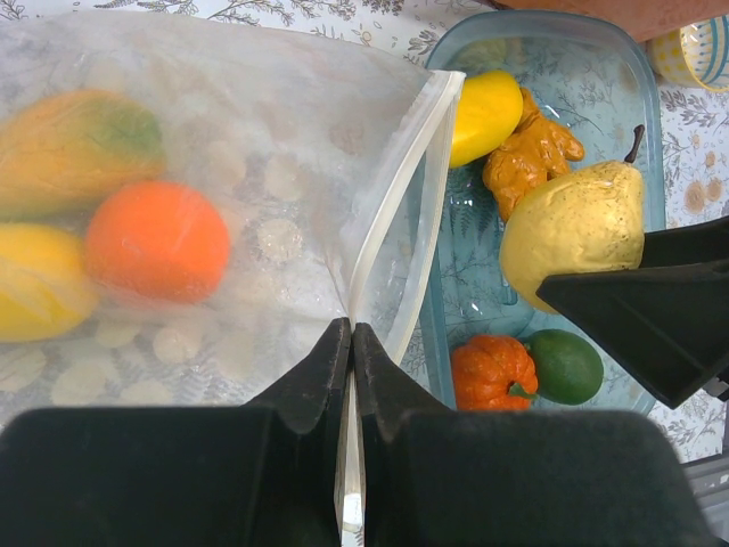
From the viewpoint, point x=46, y=301 is farther than point x=415, y=401 by approximately 165 millimetres.
Relative to the camera, point x=23, y=74 sits at a depth of 269 millimetres.
Along the camera's viewing axis, point x=658, y=256 is 262 millimetres out.
